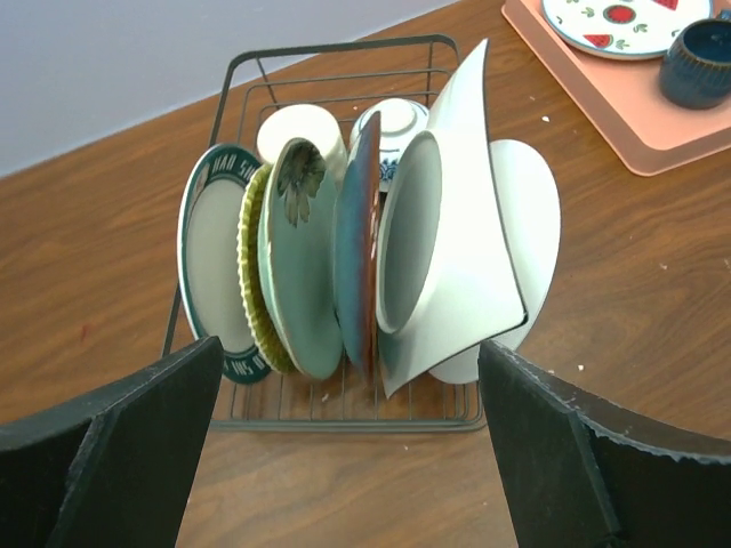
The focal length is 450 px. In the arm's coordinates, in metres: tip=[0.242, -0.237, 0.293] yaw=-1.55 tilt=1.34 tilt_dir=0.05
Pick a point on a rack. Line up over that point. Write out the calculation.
Rack: pixel (280, 404)
Spot straight below the gripper: (399, 454)
Error right in the picture ≈ -0.112 m
Error up in the picture ≈ 0.046 m
Picture right, in the arm's axes = (cos(yaw), sin(yaw)) = (cos(-1.55), sin(-1.55)) = (0.021, -1.000)
Picture up, in the arm's axes = (-sin(yaw), cos(yaw)) = (1.000, 0.021)
Move = error right · picture right + error up · picture up = -0.112 · (0.021, -1.000) + 0.046 · (1.000, 0.021) = (0.044, 0.113) m
Target = tip + move = (0.242, -0.237) + (0.044, 0.113) = (0.286, -0.124) m
Distance to move = √(0.044² + 0.113²) = 0.121 m
Lined up before the move (within 0.02 m)? 0.121 ≥ 0.02, so no
